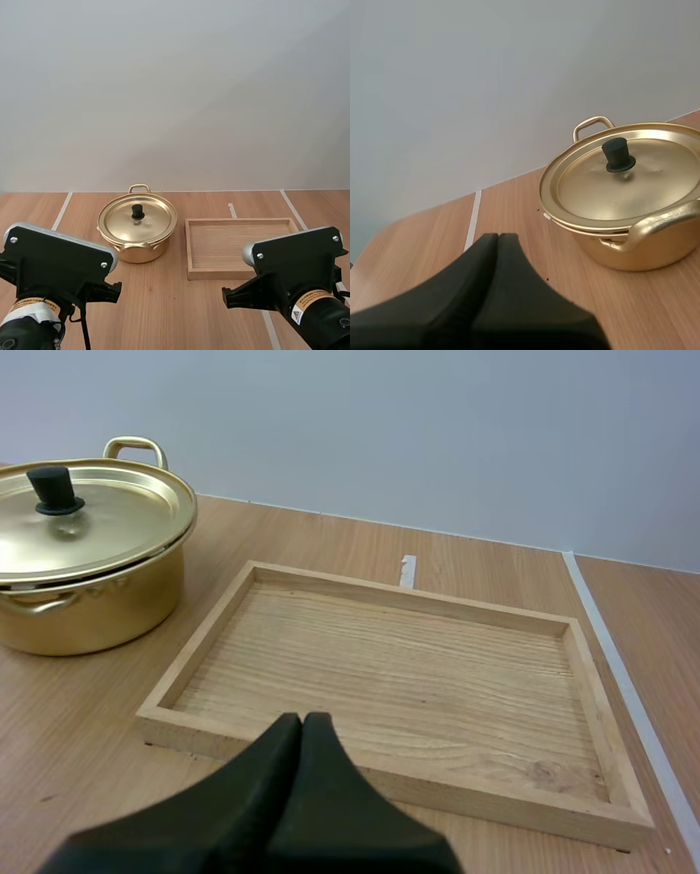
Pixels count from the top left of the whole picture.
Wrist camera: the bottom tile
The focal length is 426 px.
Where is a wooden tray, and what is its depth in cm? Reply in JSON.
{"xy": [372, 667], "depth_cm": 28.3}
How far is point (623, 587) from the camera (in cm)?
40.6
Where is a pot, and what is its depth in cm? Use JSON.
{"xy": [87, 602], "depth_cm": 24.7}
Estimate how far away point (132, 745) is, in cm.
23.3
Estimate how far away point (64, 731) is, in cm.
23.6
